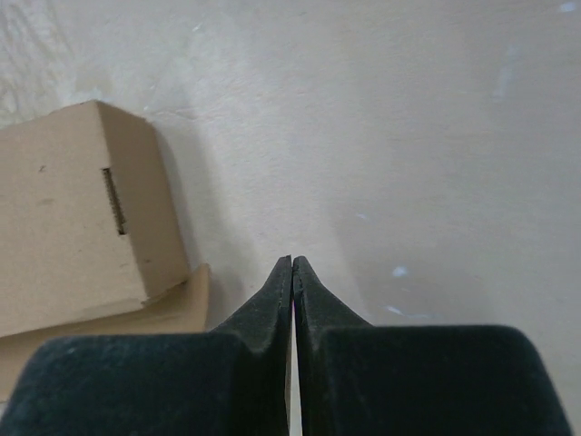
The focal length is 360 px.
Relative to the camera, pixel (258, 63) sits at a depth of 197 mm.
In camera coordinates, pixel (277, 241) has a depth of 202 mm.
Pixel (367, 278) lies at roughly 200 mm from the camera.
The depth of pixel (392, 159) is 195 mm.
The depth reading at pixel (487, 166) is 191 mm.
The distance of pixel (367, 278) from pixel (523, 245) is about 86 mm.
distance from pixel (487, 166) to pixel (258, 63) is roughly 138 mm
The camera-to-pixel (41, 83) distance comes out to 208 mm.
